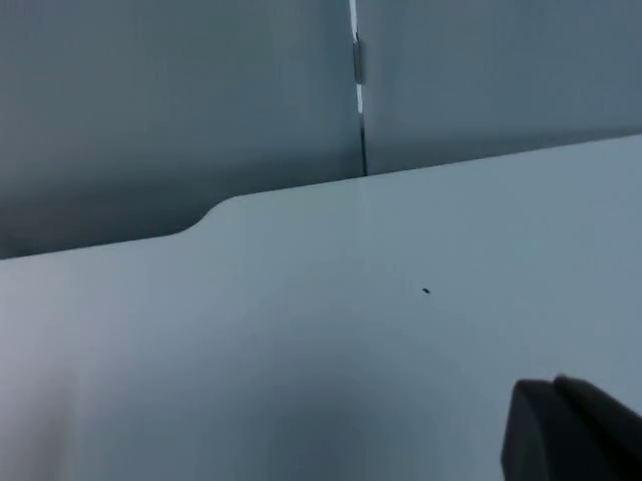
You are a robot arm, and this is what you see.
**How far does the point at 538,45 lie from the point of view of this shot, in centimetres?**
45.9 centimetres

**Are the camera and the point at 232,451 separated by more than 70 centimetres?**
no

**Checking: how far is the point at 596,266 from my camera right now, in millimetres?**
487 millimetres

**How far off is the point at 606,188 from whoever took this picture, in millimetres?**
514 millimetres

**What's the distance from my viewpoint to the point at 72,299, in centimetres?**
52.7 centimetres

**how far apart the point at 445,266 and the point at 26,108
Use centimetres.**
35.8 centimetres

